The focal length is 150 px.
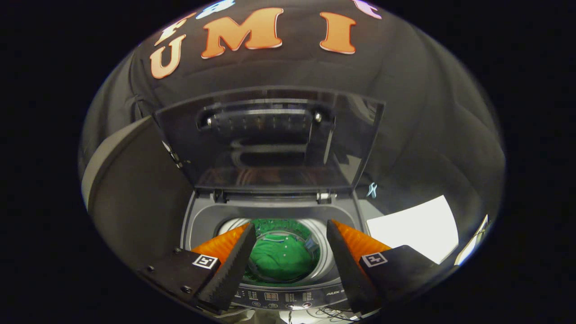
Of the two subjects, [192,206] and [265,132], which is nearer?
[265,132]

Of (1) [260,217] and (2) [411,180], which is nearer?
(1) [260,217]

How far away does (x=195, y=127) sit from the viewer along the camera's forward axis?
0.204 metres

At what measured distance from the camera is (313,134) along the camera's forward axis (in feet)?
0.762

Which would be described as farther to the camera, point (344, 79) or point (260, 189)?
point (344, 79)

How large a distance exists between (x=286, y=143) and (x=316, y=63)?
22.50 inches

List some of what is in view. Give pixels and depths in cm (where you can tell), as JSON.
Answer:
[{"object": "white sheet", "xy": [414, 229]}, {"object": "grey top-loading washing machine", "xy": [202, 220], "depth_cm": 26.6}, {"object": "dark curved panel", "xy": [135, 198]}, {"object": "green garment", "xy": [280, 257]}]

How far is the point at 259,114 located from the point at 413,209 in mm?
474

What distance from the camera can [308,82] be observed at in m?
0.572

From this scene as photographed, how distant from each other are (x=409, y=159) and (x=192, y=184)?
110.0cm

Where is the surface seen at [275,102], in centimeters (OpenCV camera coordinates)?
(-2.2, -10.7, 18.9)

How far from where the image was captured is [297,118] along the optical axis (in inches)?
8.23

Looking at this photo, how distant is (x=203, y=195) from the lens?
0.313 metres

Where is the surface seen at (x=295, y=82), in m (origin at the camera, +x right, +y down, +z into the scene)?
(0.020, -0.456, 0.573)

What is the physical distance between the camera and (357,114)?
0.204 meters

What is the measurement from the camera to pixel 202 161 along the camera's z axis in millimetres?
259

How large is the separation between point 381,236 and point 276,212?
0.820ft

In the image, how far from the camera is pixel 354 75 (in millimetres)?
527
